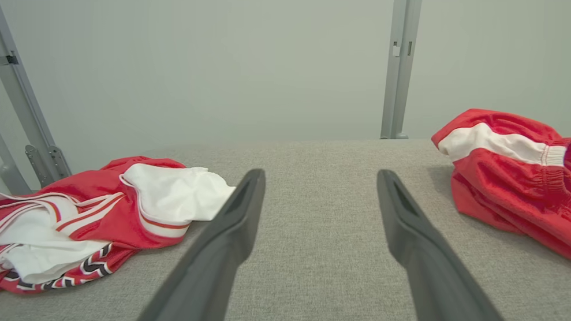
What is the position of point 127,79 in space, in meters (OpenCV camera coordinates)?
(-0.418, -0.217, 0.788)

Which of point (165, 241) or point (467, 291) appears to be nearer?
point (467, 291)

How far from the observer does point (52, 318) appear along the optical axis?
0.23 meters

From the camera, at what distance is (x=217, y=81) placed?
0.78m

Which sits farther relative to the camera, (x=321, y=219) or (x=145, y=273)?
(x=321, y=219)

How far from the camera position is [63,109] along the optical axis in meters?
0.84

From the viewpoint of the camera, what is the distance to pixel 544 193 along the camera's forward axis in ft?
0.77

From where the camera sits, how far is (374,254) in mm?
255

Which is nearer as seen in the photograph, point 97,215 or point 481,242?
point 481,242

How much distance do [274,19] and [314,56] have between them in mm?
132

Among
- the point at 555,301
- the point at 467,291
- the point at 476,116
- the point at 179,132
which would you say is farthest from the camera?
the point at 179,132

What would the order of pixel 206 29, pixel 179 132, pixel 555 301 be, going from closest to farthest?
pixel 555 301, pixel 206 29, pixel 179 132

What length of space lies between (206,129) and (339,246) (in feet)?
2.16

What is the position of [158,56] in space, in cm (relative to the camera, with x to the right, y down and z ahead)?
(-32.5, -26.9, 75.6)

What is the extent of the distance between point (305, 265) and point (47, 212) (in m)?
0.26

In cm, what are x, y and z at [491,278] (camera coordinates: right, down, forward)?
(17.6, 10.1, 22.1)

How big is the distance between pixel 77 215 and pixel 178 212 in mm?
94

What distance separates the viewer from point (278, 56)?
2.418ft

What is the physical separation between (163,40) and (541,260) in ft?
2.75

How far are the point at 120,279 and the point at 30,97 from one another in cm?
84.1

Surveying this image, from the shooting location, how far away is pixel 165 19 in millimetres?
714

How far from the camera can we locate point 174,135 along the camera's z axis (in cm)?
85.6

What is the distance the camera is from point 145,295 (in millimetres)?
243
